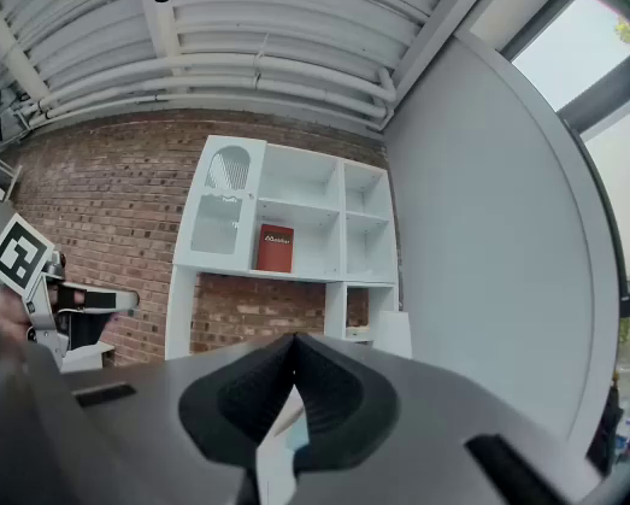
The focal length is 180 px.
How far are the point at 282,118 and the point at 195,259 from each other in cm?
134.5

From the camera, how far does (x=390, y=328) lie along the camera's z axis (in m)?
0.638

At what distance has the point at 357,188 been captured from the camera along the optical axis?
116.9 centimetres

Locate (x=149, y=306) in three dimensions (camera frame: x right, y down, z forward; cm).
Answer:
(-91.7, 31.9, 76.8)

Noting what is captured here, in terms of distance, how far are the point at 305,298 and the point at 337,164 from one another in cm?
77.6

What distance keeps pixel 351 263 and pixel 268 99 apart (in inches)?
53.27

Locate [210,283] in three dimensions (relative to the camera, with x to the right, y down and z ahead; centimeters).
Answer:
(-57.3, 17.8, 89.8)

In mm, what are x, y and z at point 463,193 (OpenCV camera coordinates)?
(816, -310, 832)

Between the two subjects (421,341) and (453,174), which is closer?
(453,174)

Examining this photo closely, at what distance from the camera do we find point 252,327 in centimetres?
92.1

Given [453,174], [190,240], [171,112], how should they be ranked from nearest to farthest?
1. [190,240]
2. [453,174]
3. [171,112]

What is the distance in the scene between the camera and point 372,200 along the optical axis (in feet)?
3.630

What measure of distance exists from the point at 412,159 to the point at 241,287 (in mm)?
1473

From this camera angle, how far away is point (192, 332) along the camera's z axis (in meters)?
0.817

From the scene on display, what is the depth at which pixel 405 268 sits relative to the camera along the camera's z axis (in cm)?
125.9

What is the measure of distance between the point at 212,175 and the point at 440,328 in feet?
4.672

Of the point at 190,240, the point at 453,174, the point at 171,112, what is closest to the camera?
the point at 190,240

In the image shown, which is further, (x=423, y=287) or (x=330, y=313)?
(x=423, y=287)

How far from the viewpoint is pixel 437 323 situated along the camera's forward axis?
3.055ft

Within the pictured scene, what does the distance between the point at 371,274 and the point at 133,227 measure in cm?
149.3

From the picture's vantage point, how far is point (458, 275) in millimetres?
849

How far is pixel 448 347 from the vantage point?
82.4cm

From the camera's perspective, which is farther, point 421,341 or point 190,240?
point 421,341
